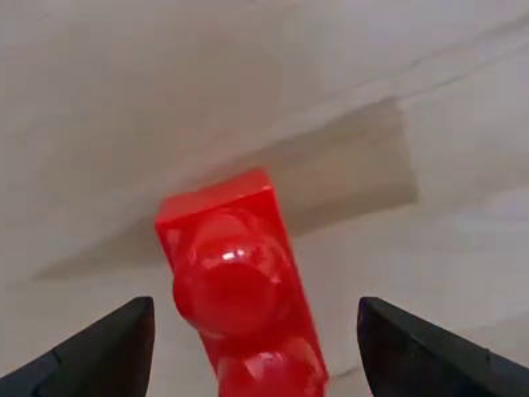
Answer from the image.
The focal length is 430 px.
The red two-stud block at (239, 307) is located 2.1 cm from the end effector's fingertips.
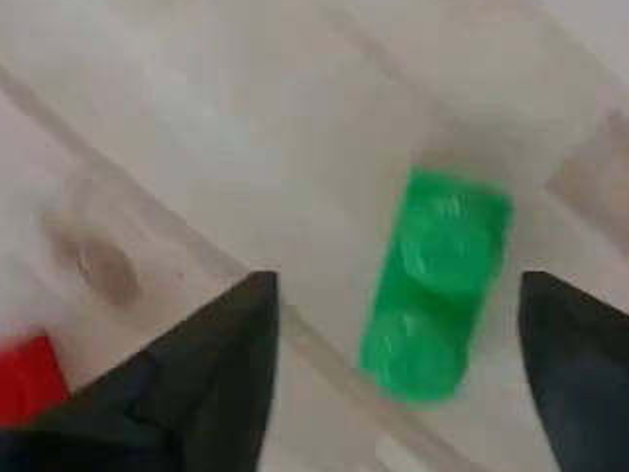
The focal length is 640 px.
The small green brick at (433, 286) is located 6.1 cm from the end effector's fingertips.
